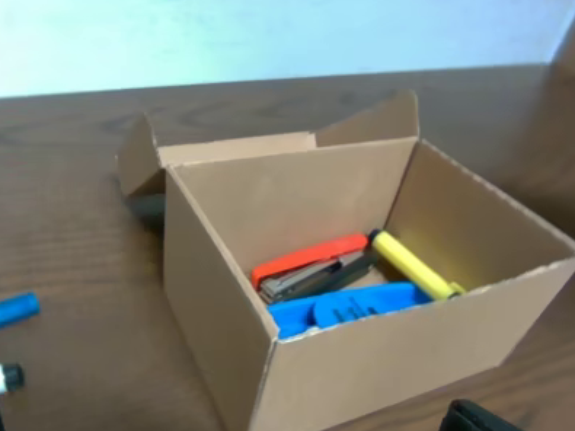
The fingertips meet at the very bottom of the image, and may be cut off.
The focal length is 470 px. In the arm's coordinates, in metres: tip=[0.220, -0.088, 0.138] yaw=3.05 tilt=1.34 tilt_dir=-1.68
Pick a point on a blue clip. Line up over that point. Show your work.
Blue clip: pixel (322, 310)
Spot straight below the gripper: below the picture
Gap right in the picture ~ 0.076 m
Gap up in the picture ~ 0.154 m
Picture right, in the arm's axes = (cos(yaw), sin(yaw)) = (cos(3.05), sin(3.05)) = (-0.996, 0.091)
Picture up, in the arm's axes = (-sin(yaw), cos(yaw)) = (-0.091, -0.996)
Move = gap right * picture right + gap up * picture up = 0.076 * (-0.996, 0.091) + 0.154 * (-0.091, -0.996) = (-0.090, -0.146) m
Target = tip + move = (0.220, -0.088) + (-0.090, -0.146) = (0.130, -0.234) m
Distance to move = sqrt((-0.090)**2 + (-0.146)**2) = 0.172 m
Lined up already (within 0.02 m)? 0.172 >= 0.02, so no
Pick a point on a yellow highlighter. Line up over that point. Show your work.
Yellow highlighter: pixel (386, 245)
Spot straight below the gripper: below the picture
Gap right in the picture ~ 0.137 m
Gap up in the picture ~ 0.225 m
Picture right, in the arm's axes = (cos(yaw), sin(yaw)) = (cos(3.05), sin(3.05)) = (-0.996, 0.091)
Picture up, in the arm's axes = (-sin(yaw), cos(yaw)) = (-0.091, -0.996)
Move = gap right * picture right + gap up * picture up = 0.137 * (-0.996, 0.091) + 0.225 * (-0.091, -0.996) = (-0.157, -0.212) m
Target = tip + move = (0.220, -0.088) + (-0.157, -0.212) = (0.063, -0.300) m
Distance to move = sqrt((-0.157)**2 + (-0.212)**2) = 0.264 m
Lined up already (within 0.02 m)? 0.264 >= 0.02, so no
